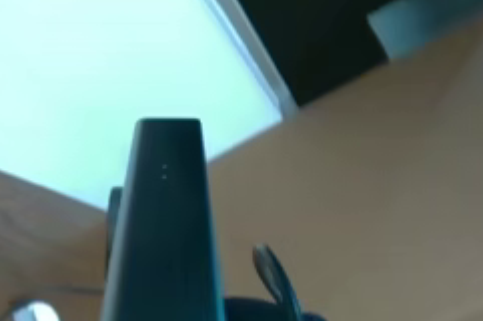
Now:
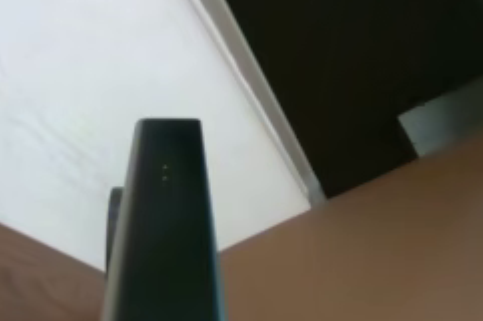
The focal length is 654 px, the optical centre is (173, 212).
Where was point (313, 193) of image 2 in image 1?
[284, 103]
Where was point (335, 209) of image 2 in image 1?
[307, 118]
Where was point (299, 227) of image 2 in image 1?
[271, 139]
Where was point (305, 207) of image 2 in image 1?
[276, 118]
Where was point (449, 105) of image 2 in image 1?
[421, 3]
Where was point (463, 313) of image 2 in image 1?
[440, 216]
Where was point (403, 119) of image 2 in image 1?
[373, 20]
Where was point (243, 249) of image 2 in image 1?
[216, 167]
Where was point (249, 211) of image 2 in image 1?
[219, 127]
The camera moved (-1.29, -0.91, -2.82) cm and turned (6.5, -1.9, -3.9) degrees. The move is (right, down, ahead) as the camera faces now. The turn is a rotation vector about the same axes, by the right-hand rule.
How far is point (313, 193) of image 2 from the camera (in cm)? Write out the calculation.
Match in image 1: (284, 103)
Lens distortion: small
Corrected for the turn = (284, 103) rotated by (-6.5, 1.9, 3.9) degrees = (310, 186)
Disparity in y = 186 − 193 = -7 px, too small to triangulate
Depth ≈ 113.3 cm
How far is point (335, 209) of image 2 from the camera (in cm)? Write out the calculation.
Match in image 1: (307, 118)
Lens distortion: small
Corrected for the turn = (307, 118) rotated by (-6.5, 1.9, 3.9) degrees = (332, 202)
Disparity in y = 202 − 209 = -7 px, too small to triangulate
Depth ≈ 113.1 cm
